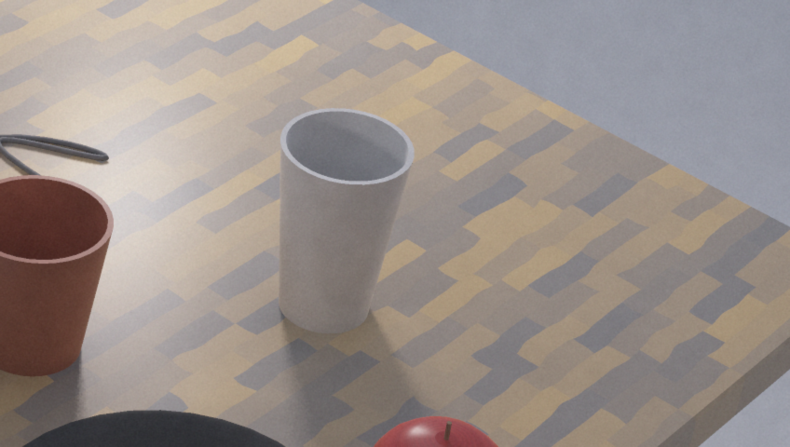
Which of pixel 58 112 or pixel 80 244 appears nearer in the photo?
pixel 80 244

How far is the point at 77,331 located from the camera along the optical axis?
1.337m

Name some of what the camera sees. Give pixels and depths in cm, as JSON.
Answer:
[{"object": "cup", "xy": [337, 213], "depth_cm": 134.9}]

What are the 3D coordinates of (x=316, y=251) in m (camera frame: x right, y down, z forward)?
(-0.042, 0.015, 1.369)

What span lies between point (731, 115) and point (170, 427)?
1776 millimetres

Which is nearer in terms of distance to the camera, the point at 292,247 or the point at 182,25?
the point at 292,247

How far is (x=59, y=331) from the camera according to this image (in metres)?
1.325

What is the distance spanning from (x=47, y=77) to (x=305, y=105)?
161 millimetres

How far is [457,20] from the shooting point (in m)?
3.075

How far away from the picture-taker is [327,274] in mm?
1377

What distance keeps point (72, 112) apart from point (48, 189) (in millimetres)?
208

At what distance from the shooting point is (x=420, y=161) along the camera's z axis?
1557 mm

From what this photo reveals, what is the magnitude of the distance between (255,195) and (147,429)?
24.8 cm

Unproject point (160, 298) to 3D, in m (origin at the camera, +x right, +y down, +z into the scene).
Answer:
(-0.130, 0.042, 1.412)

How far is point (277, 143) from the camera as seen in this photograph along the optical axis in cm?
155.2

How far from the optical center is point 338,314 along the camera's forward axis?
139.8 centimetres

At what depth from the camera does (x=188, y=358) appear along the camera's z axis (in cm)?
137.3

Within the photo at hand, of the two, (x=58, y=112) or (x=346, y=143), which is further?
(x=58, y=112)
